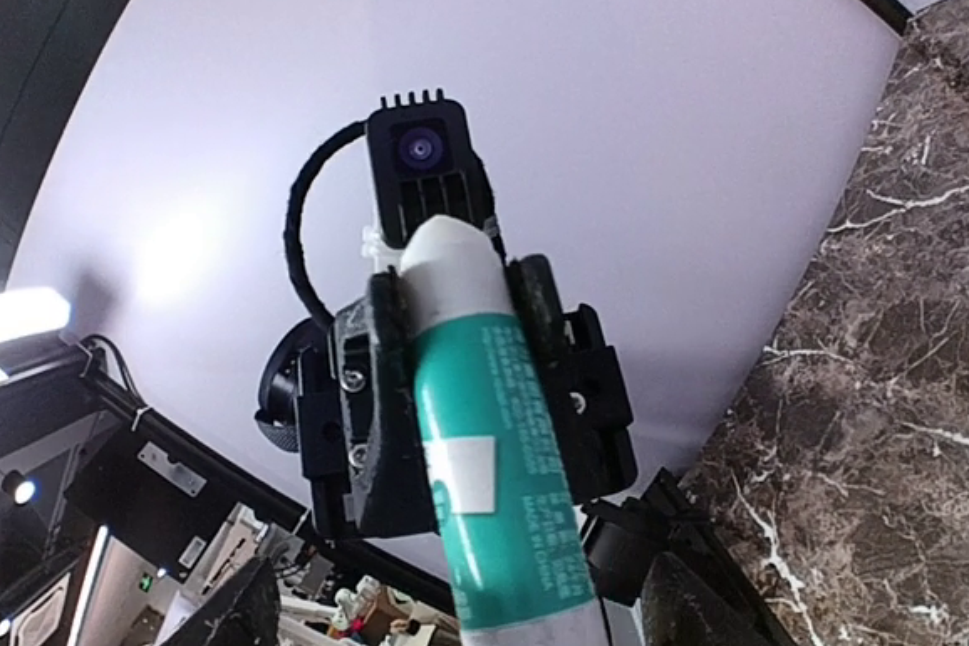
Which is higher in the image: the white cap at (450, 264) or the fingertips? The white cap at (450, 264).
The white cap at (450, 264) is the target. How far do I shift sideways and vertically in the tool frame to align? 0.002 m left / 0.046 m up.
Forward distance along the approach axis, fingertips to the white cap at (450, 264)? 0.036 m.
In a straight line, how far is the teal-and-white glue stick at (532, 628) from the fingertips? 0.021 m.
